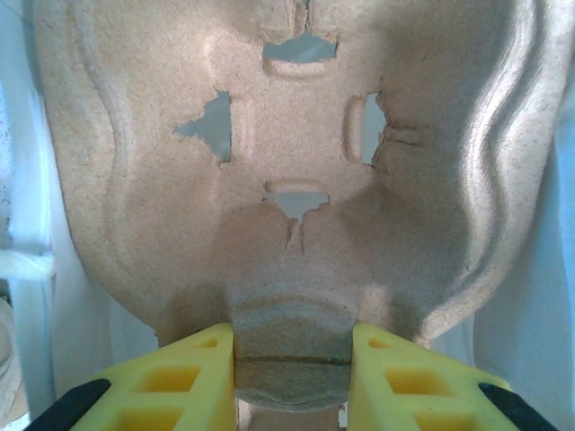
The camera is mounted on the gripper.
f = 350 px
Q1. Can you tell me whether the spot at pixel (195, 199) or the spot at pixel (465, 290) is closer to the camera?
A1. Should be the spot at pixel (465, 290).

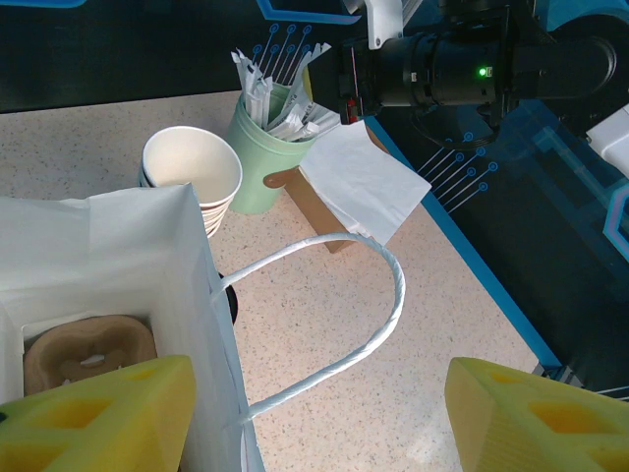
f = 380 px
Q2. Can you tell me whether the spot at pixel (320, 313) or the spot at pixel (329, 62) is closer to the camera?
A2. Should be the spot at pixel (329, 62).

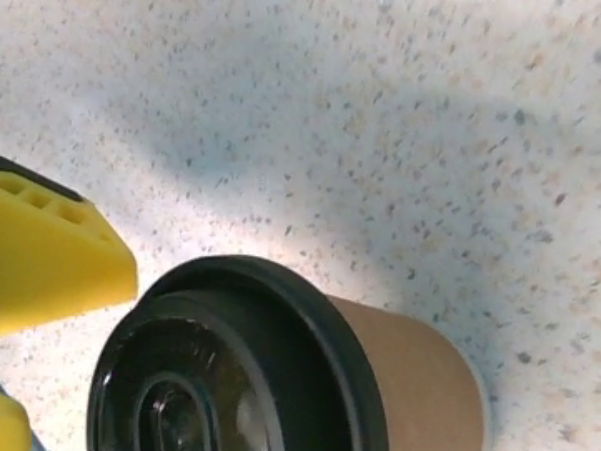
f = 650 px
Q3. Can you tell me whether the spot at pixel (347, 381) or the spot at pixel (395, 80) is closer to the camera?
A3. Should be the spot at pixel (347, 381).

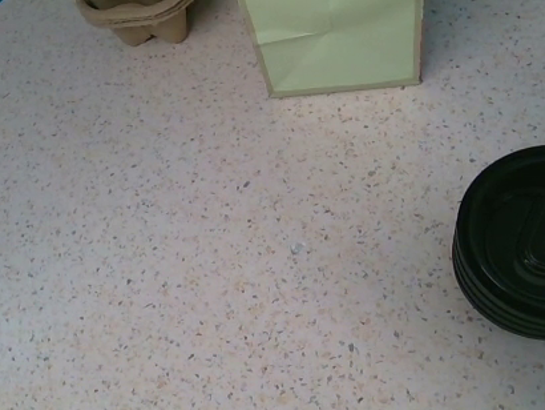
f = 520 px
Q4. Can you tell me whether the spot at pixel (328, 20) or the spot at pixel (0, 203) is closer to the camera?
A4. Should be the spot at pixel (328, 20).

